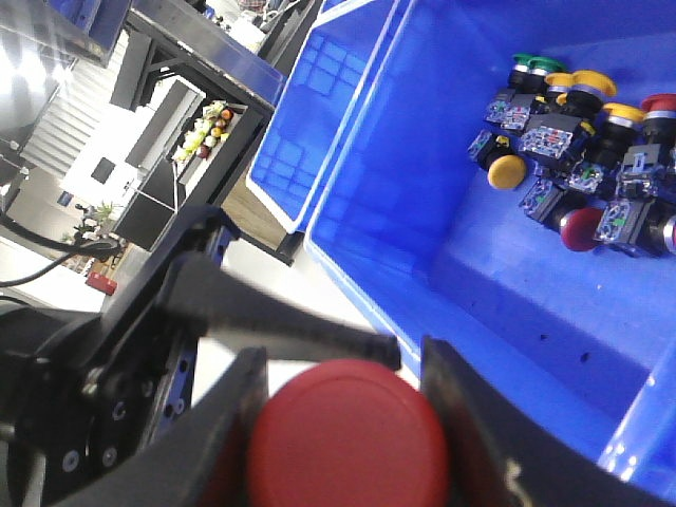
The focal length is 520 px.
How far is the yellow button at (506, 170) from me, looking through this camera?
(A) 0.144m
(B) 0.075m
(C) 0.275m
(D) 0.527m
(D)
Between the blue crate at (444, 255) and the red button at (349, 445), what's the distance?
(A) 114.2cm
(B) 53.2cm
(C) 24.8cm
(B)
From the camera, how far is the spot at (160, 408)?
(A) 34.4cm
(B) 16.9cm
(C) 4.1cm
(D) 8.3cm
(B)
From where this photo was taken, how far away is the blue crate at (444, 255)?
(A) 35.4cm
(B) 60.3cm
(B)
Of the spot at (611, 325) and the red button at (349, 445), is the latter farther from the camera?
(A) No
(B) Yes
(A)
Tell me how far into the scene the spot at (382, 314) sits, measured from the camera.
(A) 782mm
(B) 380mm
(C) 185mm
(B)
